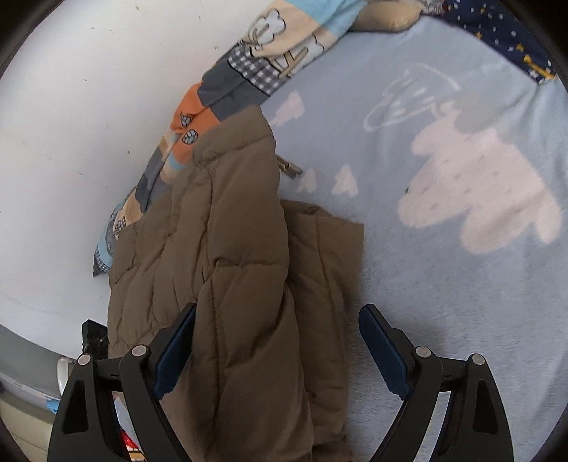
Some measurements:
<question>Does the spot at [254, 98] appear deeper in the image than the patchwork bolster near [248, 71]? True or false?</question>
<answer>True</answer>
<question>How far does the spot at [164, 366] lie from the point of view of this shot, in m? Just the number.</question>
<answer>0.065</answer>
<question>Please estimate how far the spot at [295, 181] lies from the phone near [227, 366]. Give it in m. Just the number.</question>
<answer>No phone in this image</answer>
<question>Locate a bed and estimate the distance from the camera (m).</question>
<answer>[443, 284], 0.100 metres</answer>
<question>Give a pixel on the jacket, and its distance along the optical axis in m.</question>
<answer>[227, 284], 0.100 metres</answer>
